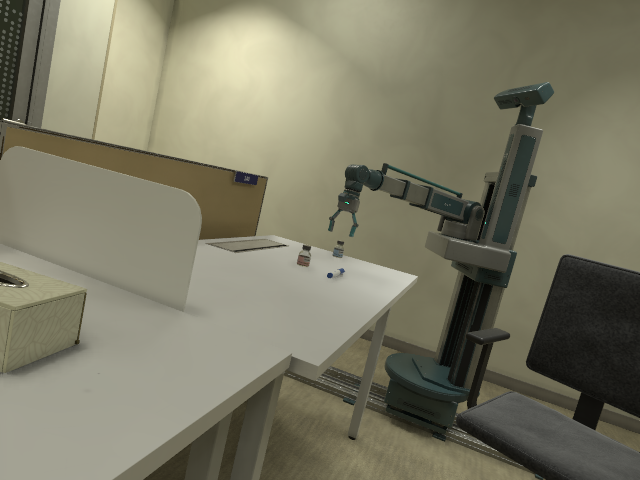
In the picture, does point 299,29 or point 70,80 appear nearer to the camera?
point 70,80

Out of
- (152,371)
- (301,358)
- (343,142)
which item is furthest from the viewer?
(343,142)

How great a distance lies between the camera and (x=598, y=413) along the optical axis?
4.842ft

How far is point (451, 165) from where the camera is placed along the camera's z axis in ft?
9.81

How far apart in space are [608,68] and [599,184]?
69.3 centimetres

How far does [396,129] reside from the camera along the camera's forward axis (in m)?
3.10

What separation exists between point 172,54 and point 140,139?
0.75 m

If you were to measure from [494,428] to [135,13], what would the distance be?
3598mm

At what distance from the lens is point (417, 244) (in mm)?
3086

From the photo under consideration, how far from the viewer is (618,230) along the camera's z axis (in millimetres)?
2682

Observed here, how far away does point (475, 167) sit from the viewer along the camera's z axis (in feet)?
9.65

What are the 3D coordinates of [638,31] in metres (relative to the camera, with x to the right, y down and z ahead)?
(1.869, -1.224, 2.610)

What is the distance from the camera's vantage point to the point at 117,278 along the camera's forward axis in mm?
803

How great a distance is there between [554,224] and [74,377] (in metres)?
2.91

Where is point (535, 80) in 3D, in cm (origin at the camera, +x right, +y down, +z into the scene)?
(135.7, -100.5, 280.1)

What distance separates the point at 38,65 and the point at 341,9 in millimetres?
2006

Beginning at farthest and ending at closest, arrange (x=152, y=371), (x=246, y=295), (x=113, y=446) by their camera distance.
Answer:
(x=246, y=295) → (x=152, y=371) → (x=113, y=446)

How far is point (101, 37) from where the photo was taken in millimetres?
2513

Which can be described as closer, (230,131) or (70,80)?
(70,80)

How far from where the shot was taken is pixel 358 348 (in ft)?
9.88

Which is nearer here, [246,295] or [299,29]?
[246,295]

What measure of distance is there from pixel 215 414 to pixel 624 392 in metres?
1.41

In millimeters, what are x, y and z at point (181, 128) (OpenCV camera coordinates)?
(-1152, -927, 3699)
